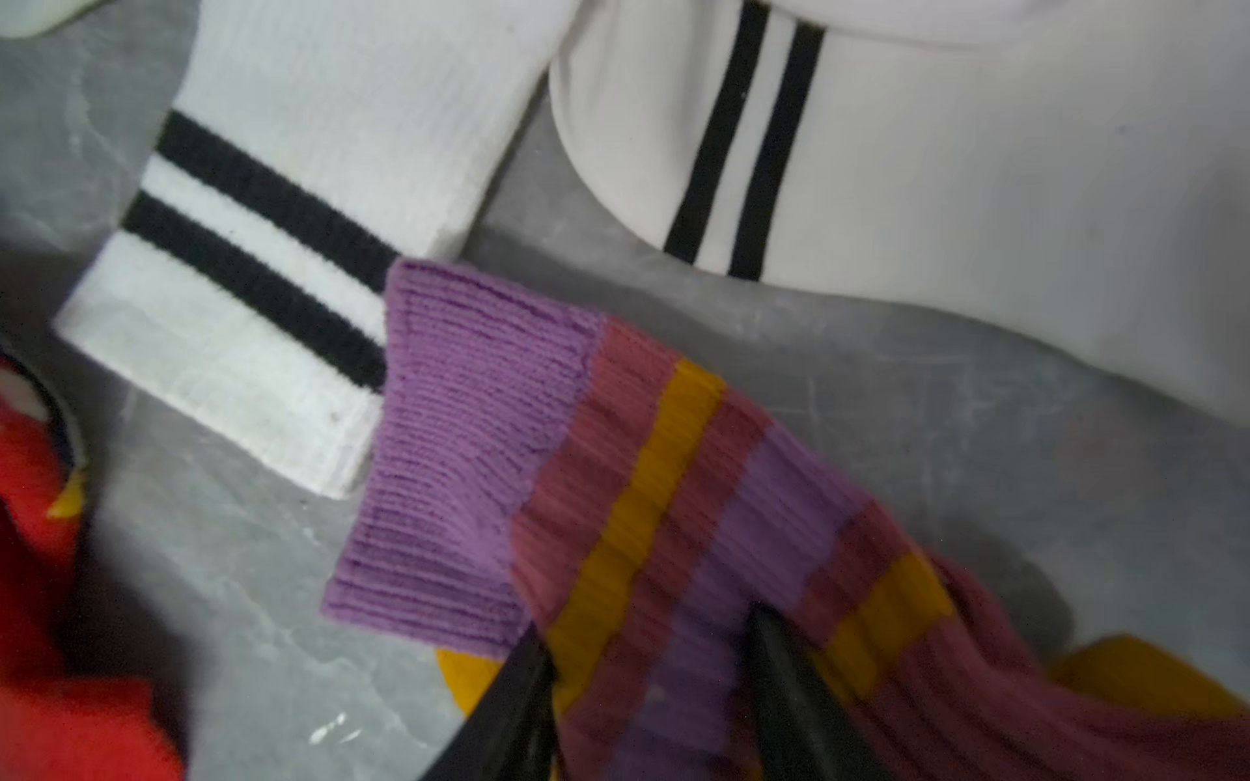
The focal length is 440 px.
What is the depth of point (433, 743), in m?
0.107
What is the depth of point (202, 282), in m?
0.096
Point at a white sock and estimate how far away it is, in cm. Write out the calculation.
Position in the image: (345, 118)
Edges: (169, 116), (457, 251)
Size in pixels = √((457 - 169)² + (251 - 116)²) = 318 px
Actual size ≈ 7.0 cm
Depth = focal length · actual size / size in pixels = 440 · 7.0 / 318 = 9.7 cm
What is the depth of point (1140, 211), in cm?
8.0
